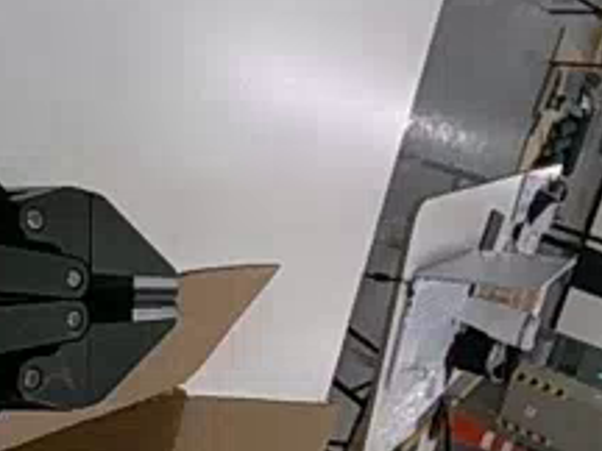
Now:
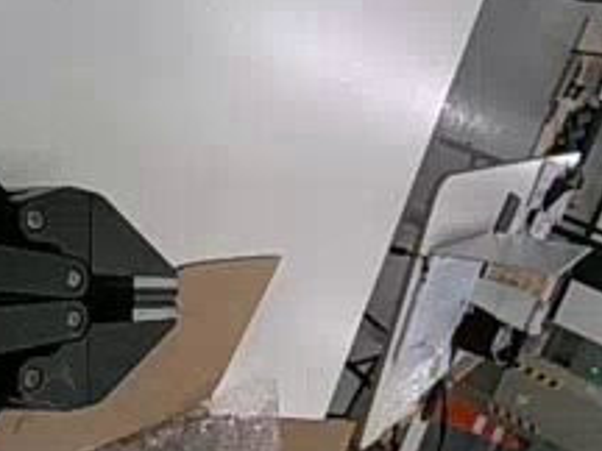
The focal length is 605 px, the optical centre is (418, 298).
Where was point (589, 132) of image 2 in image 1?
[575, 140]
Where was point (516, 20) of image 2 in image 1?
[492, 38]
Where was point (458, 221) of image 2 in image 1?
[441, 241]
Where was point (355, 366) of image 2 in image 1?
[351, 391]
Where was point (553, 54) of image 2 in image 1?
[532, 67]
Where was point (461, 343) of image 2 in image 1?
[456, 363]
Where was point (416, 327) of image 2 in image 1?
[407, 350]
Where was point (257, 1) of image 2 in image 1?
[197, 59]
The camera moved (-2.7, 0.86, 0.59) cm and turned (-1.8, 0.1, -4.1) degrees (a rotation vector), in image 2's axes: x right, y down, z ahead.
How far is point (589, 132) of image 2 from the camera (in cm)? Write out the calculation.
In image 1: (575, 140)
Lens distortion: small
Without the rotation = (575, 140) rotated by (1.8, -0.1, 4.1) degrees = (587, 131)
Disparity in x = 587 - 589 = -2 px, too small to triangulate
Depth by eye ≈ 566.6 cm
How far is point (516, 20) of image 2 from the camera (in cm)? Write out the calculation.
In image 1: (492, 38)
Lens distortion: small
Without the rotation = (492, 38) rotated by (1.8, -0.1, 4.1) degrees = (511, 21)
Disparity in x = 511 - 516 = -5 px, too small to triangulate
Depth by eye ≈ 313.9 cm
